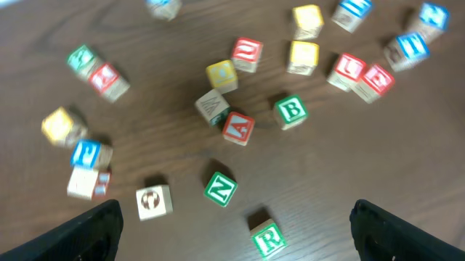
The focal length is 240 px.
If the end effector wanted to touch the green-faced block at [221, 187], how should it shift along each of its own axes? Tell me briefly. Shift 1.3 centimetres left, 10.0 centimetres down and 13.6 centimetres forward.
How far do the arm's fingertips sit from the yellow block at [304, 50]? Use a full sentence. The yellow block at [304, 50] is located 25.6 centimetres from the end effector's fingertips.
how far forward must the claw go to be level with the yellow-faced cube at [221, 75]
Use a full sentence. The approach-axis offset between the TCP and the yellow-faced cube at [221, 75] is 22.1 centimetres.
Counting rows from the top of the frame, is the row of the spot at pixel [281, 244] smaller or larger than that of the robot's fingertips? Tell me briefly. The row number is larger for the spot at pixel [281, 244].
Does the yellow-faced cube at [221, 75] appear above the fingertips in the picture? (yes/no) Yes.
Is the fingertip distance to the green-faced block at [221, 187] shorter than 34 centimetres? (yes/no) Yes.
